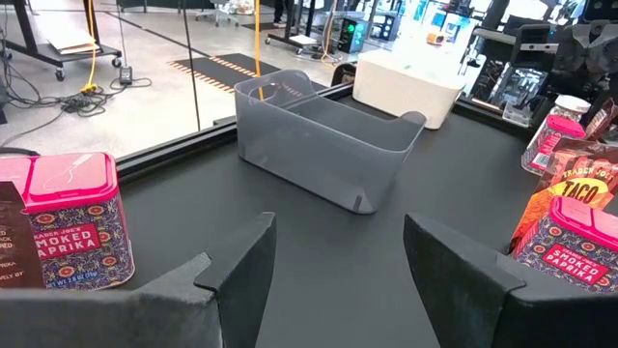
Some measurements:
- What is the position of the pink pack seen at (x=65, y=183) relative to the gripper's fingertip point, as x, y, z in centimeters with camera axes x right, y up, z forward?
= [-14.5, 1.6, 6.0]
